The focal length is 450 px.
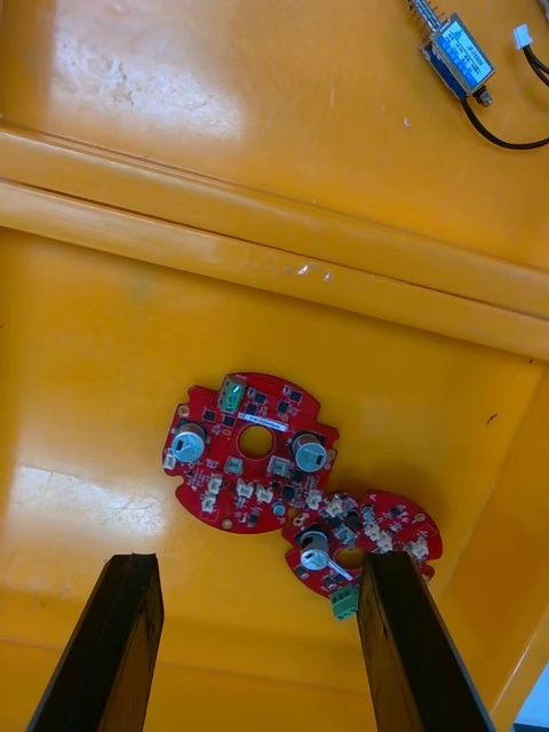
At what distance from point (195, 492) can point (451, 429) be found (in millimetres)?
148

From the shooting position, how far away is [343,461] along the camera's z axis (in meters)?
0.259

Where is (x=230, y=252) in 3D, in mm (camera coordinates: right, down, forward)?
(-12, -36, 159)

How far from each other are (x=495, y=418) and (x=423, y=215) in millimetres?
122

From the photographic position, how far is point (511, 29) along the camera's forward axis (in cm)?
19.6

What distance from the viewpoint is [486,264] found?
16.3 cm

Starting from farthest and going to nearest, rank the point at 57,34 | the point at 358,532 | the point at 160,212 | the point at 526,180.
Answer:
the point at 358,532
the point at 526,180
the point at 57,34
the point at 160,212

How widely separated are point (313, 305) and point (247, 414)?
0.068m

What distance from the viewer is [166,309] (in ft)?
0.753

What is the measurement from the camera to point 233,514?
25.0cm

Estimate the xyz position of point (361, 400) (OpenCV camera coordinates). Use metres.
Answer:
(0.054, 0.025, 0.248)

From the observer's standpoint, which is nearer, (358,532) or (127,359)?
(127,359)

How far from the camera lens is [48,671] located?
28.4cm

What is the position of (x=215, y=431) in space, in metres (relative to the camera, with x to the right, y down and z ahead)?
(-0.026, 0.041, 0.242)

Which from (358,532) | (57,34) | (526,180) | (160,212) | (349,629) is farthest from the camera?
(349,629)

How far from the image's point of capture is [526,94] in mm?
205

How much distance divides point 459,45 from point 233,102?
9.7 centimetres

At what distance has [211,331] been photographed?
9.20 inches

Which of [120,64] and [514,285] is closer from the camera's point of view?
[514,285]

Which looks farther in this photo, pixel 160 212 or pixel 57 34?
pixel 57 34

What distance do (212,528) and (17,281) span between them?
17.5 cm

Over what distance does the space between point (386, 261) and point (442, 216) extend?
8.1cm

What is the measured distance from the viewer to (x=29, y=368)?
23.7 centimetres
